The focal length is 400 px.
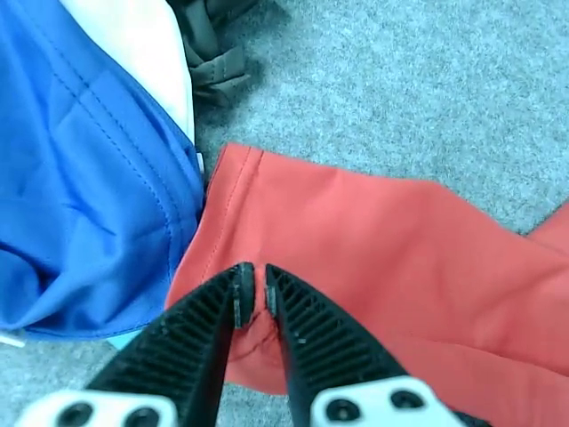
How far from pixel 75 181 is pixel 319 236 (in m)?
0.109

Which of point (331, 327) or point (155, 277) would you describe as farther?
point (155, 277)

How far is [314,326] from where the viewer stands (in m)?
0.102

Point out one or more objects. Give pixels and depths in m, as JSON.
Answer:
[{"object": "blue shirt", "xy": [81, 178], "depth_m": 0.158}]

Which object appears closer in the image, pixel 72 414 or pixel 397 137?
pixel 72 414

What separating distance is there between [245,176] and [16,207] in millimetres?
98

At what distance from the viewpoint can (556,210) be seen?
0.233 meters

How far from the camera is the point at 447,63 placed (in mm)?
237

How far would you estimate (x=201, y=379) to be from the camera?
0.085 m

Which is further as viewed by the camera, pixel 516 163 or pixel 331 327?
pixel 516 163

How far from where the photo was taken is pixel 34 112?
0.163 meters

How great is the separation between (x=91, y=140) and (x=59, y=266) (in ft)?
0.198

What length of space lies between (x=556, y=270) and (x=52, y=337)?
0.235 metres

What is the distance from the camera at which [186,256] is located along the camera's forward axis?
0.180 m

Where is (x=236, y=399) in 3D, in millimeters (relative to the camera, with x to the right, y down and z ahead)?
(-19, 99, 211)

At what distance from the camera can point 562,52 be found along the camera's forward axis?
0.243 metres

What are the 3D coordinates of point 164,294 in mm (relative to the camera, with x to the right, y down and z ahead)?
(-49, 38, 182)

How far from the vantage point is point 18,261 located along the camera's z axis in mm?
168
